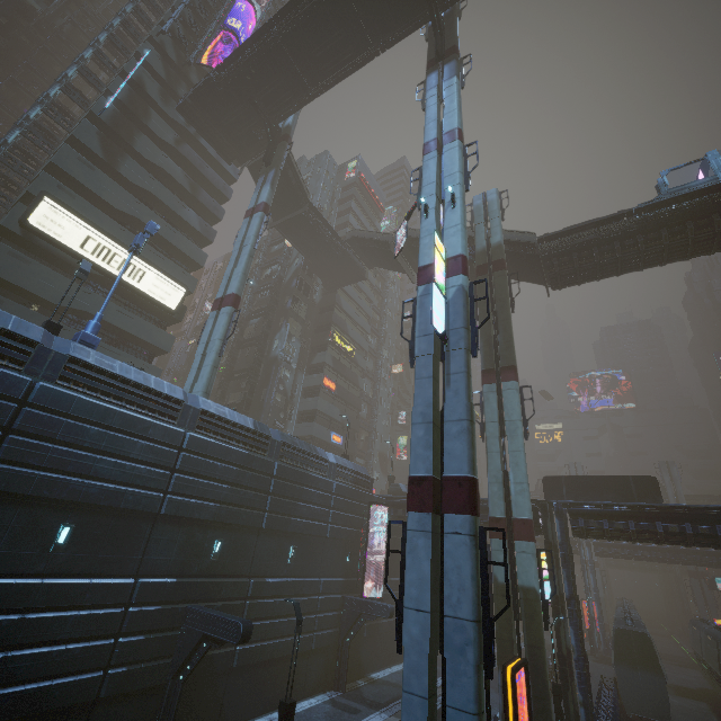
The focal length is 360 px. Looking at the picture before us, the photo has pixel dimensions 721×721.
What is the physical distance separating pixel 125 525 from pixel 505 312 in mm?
24200

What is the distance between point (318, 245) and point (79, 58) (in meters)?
25.2

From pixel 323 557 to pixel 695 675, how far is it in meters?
51.0

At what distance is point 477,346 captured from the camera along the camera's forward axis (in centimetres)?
1312

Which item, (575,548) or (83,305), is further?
(575,548)

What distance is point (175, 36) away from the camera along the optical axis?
34875 mm

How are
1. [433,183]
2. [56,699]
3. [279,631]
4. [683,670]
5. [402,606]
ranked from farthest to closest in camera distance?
[683,670]
[279,631]
[433,183]
[56,699]
[402,606]

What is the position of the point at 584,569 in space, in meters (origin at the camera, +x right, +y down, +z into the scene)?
(28.09, 26.25, 45.28)

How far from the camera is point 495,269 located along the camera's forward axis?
2692cm

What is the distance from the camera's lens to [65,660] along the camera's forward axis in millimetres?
12016

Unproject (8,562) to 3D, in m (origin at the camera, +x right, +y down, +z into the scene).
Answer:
(-11.13, 6.39, 11.40)

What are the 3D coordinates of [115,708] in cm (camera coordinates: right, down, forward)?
(-891, 1264, 1311)

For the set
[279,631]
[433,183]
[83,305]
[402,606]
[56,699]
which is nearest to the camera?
[402,606]

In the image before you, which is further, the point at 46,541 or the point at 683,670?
the point at 683,670

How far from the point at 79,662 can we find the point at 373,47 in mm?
38372

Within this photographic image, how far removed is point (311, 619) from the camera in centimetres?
2166

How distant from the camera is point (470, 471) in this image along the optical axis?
1105cm

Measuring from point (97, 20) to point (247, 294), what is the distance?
52.3 m

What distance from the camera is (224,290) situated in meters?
25.2

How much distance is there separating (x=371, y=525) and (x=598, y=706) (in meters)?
17.4

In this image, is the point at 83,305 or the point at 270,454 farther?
the point at 83,305

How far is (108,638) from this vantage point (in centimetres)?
1327

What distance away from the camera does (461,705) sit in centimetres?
870
